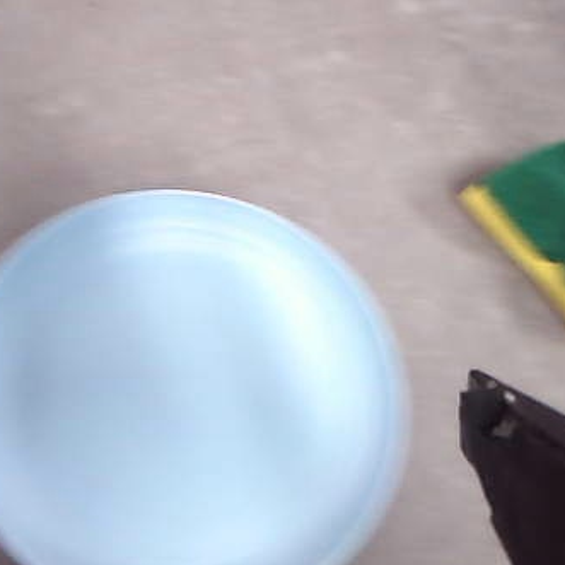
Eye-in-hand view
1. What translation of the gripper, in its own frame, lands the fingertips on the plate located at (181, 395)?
left 1.2cm, down 12.3cm, forward 20.2cm
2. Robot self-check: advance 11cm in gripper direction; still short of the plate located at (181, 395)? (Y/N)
Y
